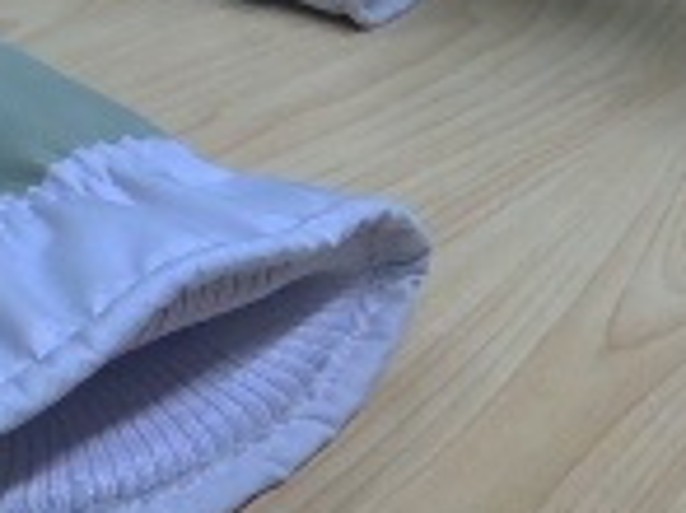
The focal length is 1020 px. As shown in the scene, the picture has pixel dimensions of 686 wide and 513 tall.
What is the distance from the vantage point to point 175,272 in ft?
0.487

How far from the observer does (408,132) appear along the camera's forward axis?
0.973ft

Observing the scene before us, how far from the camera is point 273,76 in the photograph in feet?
1.046

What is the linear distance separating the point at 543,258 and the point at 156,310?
12.8 cm

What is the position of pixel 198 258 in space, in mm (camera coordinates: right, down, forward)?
(-22, 0, 152)

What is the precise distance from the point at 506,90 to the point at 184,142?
110mm

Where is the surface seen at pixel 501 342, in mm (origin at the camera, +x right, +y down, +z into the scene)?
(32, 18, 219)

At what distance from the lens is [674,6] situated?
1.344ft

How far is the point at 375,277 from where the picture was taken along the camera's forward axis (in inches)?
7.65

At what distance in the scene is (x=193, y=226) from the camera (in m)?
0.163

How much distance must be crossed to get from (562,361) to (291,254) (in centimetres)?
7.8

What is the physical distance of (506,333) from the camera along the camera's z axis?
0.223 meters

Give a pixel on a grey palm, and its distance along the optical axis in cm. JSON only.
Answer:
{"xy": [16, 118], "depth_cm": 20.9}

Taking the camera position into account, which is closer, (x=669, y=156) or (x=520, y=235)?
(x=520, y=235)

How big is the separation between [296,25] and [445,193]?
4.51 inches

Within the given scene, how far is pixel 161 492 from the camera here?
0.161 metres

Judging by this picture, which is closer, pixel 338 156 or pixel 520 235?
pixel 520 235

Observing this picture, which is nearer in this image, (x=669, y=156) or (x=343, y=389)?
(x=343, y=389)
